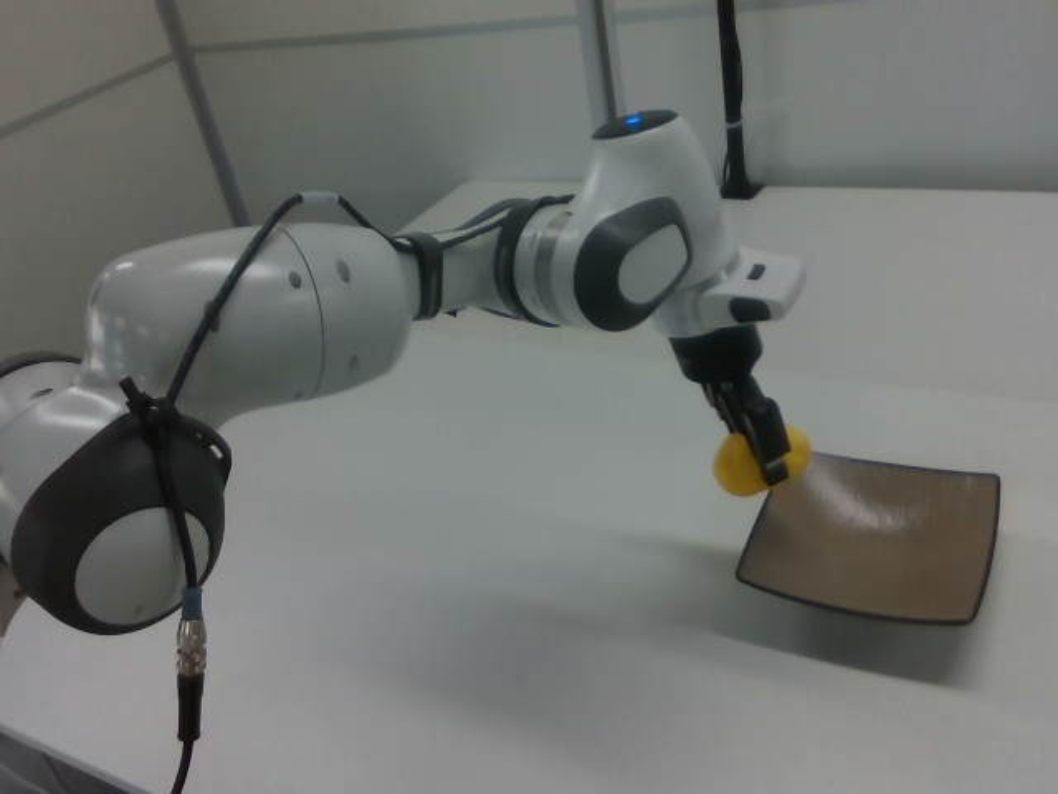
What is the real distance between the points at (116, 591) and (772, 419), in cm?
54.2
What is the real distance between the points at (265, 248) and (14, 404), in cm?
16.3
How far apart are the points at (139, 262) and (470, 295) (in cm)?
29.8
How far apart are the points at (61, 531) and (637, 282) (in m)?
0.42
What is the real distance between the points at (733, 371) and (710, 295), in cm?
8.3
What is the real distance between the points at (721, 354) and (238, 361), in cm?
43.0
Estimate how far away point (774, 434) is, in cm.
85.5
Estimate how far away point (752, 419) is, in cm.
84.2
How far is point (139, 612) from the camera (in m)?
0.52
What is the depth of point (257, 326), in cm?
56.0
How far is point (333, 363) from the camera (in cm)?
59.2
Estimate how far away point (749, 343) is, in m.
0.85
